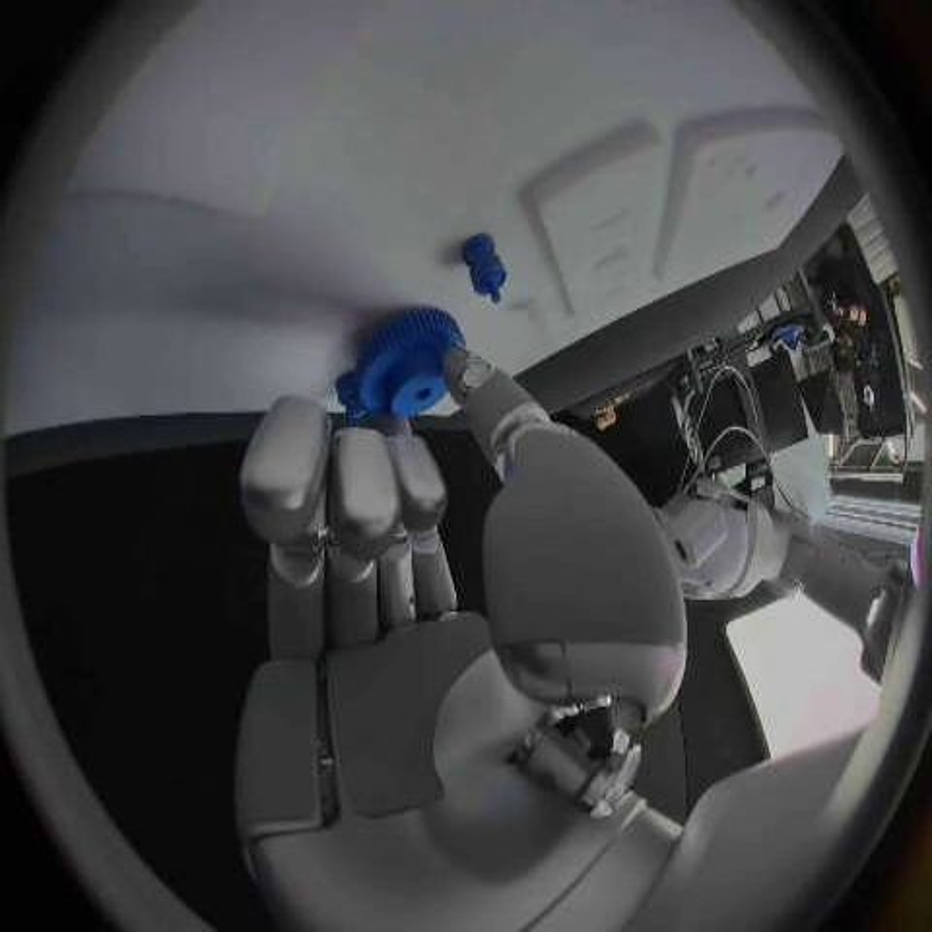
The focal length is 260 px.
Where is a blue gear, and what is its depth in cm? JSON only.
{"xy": [399, 367], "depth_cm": 11.8}
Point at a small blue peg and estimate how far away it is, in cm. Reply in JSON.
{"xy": [480, 253], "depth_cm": 8.3}
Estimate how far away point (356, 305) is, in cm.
9.5
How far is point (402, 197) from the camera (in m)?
0.060
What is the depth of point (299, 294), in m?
0.076
